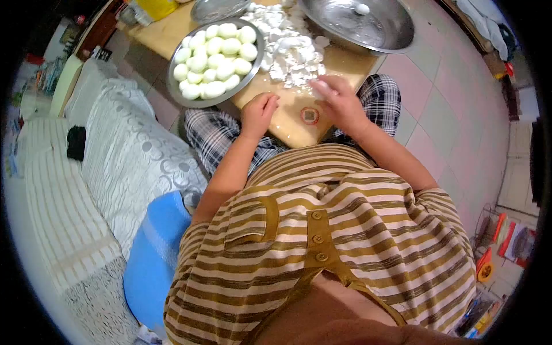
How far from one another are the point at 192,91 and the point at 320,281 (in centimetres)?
46.1

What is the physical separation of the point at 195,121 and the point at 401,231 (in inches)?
18.12

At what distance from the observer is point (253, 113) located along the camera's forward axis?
15.04 inches

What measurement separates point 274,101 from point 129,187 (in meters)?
0.661

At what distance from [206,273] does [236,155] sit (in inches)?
10.45

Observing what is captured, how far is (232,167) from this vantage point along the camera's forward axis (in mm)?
385

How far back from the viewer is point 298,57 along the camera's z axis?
1.271ft

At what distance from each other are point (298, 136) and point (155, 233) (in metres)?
0.477

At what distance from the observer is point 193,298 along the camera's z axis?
5.64 inches

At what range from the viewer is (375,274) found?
0.410ft

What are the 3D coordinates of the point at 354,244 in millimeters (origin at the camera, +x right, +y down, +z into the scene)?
(88, 89, 164)

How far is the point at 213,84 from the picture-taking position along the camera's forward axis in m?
0.387

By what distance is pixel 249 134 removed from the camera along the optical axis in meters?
0.396

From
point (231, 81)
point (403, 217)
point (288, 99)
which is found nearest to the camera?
point (403, 217)

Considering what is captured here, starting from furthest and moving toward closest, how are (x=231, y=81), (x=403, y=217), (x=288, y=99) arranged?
(x=288, y=99)
(x=231, y=81)
(x=403, y=217)

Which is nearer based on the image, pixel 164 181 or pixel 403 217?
pixel 403 217

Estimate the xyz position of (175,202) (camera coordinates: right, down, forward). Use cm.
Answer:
(-31.5, 12.8, 50.1)

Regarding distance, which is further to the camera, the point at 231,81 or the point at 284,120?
the point at 284,120

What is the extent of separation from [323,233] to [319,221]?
0.71 inches

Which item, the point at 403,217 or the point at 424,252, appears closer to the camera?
the point at 424,252

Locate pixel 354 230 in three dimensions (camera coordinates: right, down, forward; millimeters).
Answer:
(92, 78, 178)

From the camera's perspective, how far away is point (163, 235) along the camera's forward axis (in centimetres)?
38.8

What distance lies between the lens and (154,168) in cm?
53.2
